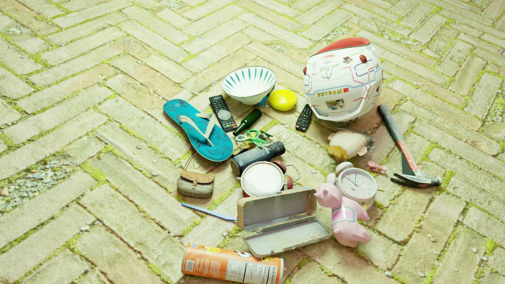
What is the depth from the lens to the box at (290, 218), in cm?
83.7
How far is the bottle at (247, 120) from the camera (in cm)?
109.3
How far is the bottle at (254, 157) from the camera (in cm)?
99.5
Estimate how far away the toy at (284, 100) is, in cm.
118.0
